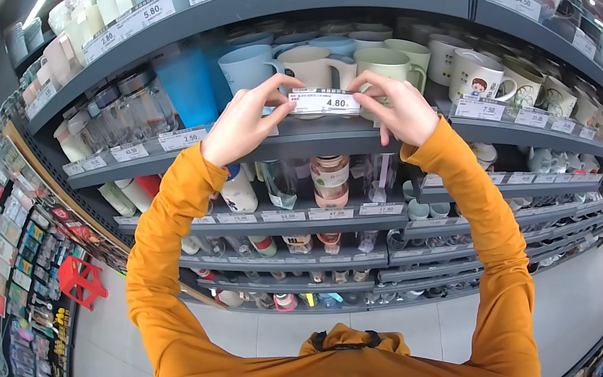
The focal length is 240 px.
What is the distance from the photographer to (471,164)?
23.2 centimetres

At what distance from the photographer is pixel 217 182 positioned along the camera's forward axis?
26.6cm

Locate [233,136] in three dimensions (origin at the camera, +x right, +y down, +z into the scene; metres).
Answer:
(-0.076, -0.059, 0.259)

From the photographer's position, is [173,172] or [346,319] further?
[346,319]

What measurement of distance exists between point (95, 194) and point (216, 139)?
60.6 cm

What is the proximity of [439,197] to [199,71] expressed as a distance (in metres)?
0.508

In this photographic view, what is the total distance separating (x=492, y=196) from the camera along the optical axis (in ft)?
0.767

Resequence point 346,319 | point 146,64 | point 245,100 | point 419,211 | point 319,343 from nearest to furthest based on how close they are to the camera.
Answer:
point 245,100
point 146,64
point 319,343
point 419,211
point 346,319

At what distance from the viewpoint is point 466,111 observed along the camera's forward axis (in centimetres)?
29.6

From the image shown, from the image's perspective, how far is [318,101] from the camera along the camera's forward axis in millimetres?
317

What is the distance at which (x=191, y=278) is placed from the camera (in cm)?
107.8

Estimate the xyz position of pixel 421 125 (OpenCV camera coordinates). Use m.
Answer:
(0.136, -0.074, 0.244)

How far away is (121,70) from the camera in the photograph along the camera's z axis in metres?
0.375

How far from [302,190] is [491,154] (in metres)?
0.467

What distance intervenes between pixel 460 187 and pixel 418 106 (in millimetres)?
117

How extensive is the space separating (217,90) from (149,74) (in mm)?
141

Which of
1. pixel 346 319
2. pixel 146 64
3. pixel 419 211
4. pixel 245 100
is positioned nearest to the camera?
pixel 245 100

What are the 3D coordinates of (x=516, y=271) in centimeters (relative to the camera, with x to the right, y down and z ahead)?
(29.7, 11.2, 21.6)

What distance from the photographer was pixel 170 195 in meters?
0.249

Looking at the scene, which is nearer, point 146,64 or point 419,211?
point 146,64

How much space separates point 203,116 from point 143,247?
0.744 feet

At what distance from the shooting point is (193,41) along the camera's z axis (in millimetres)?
392
